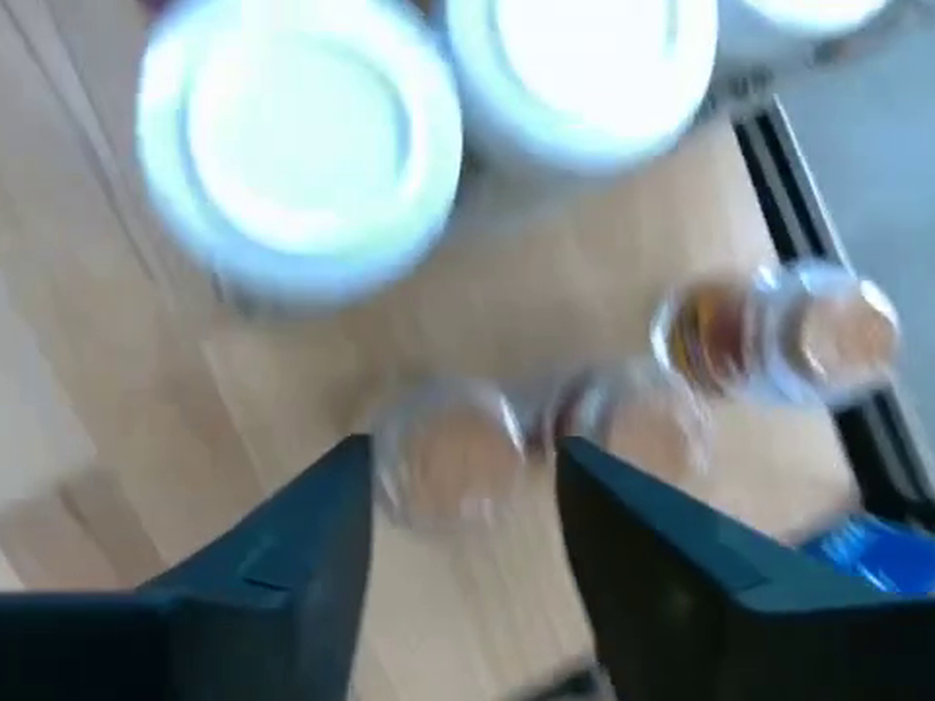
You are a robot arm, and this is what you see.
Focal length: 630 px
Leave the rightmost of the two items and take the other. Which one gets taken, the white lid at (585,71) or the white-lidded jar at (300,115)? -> The white-lidded jar.
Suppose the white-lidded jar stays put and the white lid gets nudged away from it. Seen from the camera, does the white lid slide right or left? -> Right.
